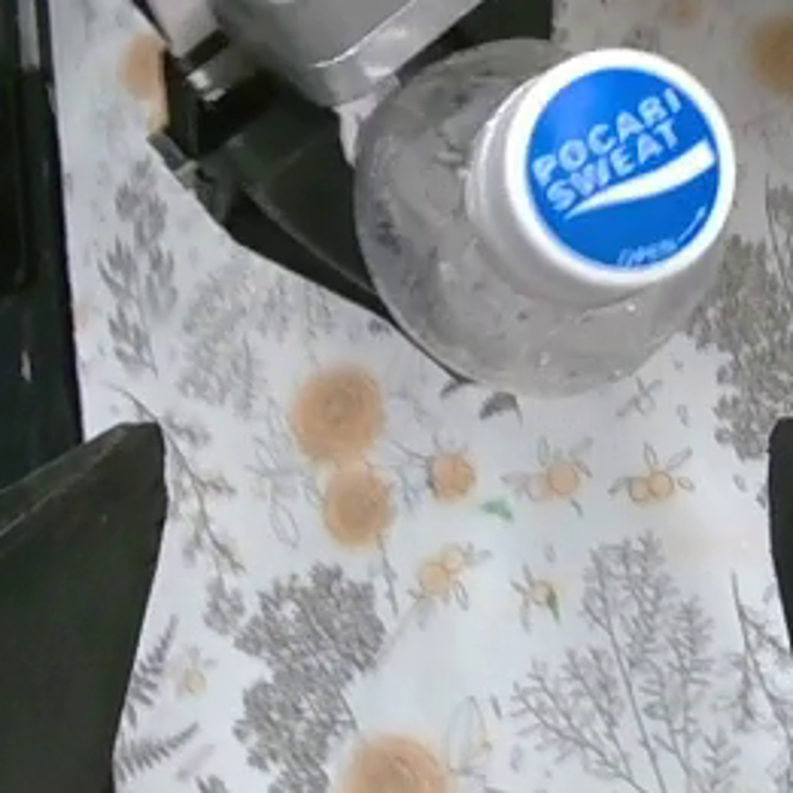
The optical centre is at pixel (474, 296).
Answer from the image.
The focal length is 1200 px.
how far is the bottle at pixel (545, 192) from the camera along each axis (x right, y down, z forward)? give three numbers in m.
=> [0.008, -0.012, 0.141]
